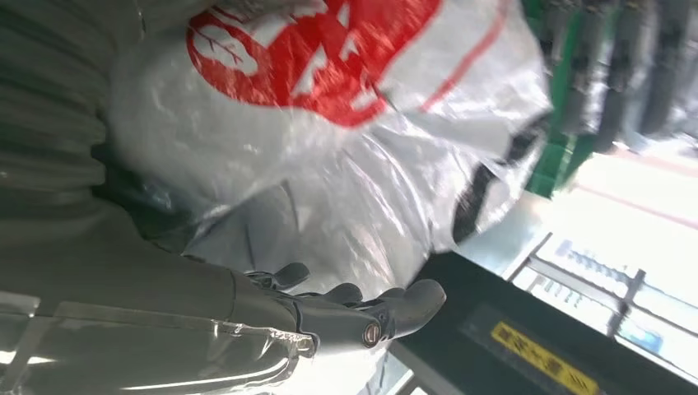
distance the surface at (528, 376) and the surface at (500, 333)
approximately 4.1 cm
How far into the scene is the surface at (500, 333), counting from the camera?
approximately 32.5 cm
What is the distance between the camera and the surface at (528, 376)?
approximately 29.4 cm
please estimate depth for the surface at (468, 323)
approximately 33.6 cm
